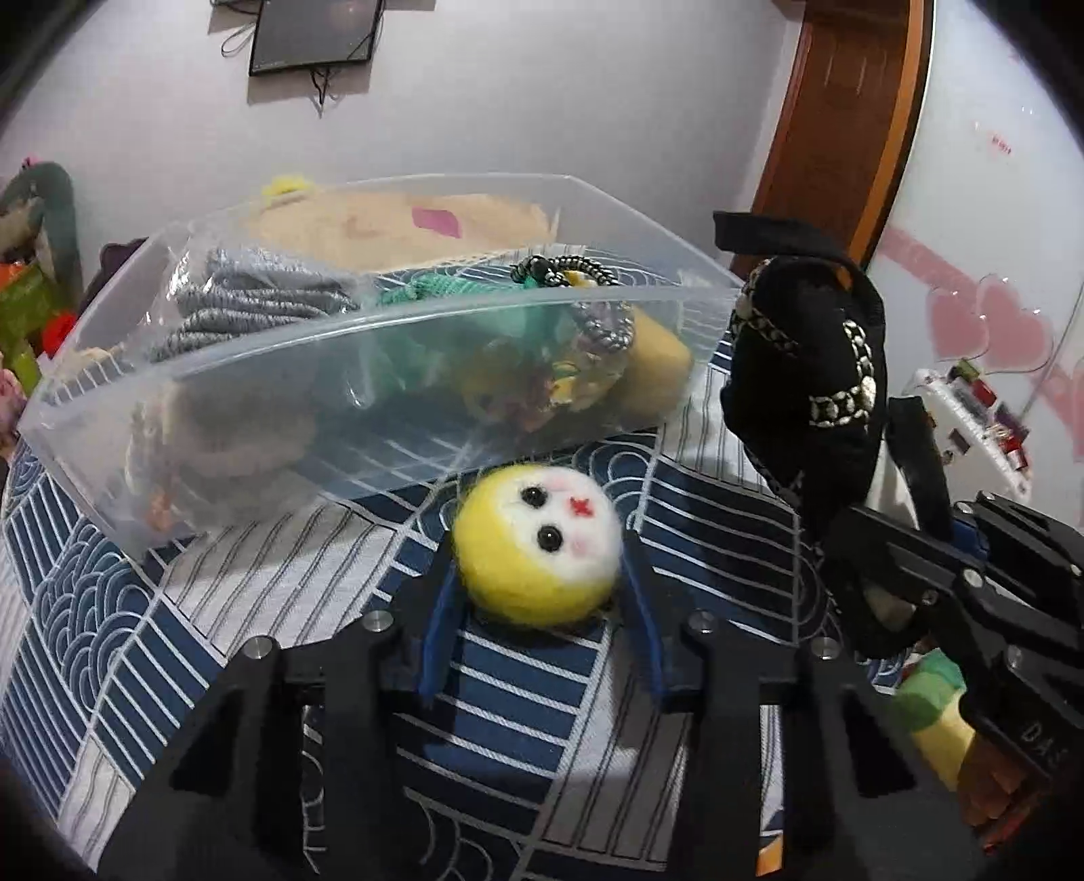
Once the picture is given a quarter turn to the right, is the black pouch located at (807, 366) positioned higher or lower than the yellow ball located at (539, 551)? lower
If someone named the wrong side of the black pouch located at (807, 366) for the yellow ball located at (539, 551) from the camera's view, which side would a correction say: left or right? left
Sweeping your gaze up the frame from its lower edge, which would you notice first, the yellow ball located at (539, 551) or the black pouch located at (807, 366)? the yellow ball
